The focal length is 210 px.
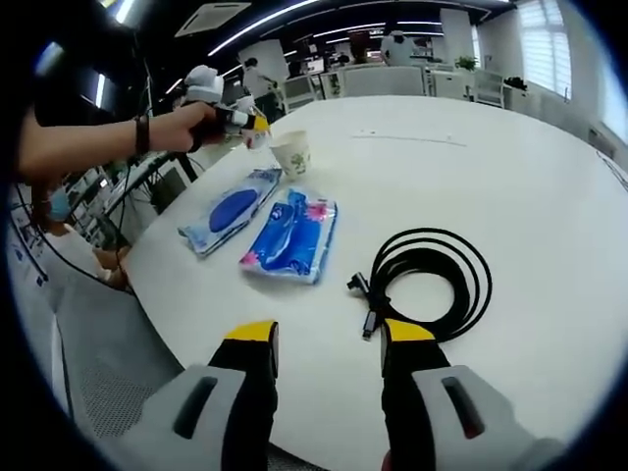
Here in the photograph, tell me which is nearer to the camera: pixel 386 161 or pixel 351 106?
pixel 386 161

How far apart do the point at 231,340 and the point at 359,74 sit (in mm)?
1273

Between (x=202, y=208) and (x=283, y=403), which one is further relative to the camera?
(x=202, y=208)

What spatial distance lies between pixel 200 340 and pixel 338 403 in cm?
17.1

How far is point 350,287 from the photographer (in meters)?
0.194

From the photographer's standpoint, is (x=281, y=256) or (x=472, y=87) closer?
(x=281, y=256)

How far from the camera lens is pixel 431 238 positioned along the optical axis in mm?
197

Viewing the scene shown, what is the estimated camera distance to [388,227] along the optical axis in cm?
25.1

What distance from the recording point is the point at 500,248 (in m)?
0.181

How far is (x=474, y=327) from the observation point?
0.138 m

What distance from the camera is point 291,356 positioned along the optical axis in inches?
6.50

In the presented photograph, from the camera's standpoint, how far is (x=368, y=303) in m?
0.188

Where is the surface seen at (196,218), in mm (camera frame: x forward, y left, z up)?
(390, 276, 25)

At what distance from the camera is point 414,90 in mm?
838

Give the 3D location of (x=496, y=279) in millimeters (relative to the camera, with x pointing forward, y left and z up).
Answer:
(160, -184, -53)

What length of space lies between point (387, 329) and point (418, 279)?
12.0 centimetres

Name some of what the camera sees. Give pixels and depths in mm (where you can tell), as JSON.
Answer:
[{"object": "round white table", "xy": [510, 167]}, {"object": "bottle", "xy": [259, 133], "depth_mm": 367}, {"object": "black coiled cable", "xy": [432, 285]}, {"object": "paper cup", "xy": [292, 154], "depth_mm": 340}]

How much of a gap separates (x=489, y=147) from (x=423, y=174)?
0.238 metres
